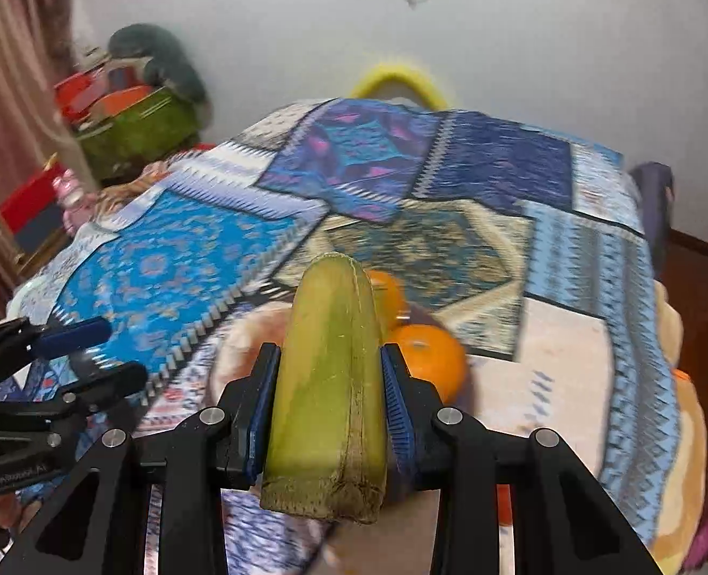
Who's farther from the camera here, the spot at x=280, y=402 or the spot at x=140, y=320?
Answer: the spot at x=140, y=320
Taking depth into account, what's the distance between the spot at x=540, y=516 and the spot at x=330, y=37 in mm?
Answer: approx. 1341 mm
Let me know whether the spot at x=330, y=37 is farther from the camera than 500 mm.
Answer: yes
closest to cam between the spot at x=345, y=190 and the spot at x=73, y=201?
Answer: the spot at x=345, y=190
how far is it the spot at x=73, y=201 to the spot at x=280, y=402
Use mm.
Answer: approx. 975 mm
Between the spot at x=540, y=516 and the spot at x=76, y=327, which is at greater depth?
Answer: the spot at x=76, y=327
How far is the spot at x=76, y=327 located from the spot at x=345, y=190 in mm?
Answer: approx. 339 mm
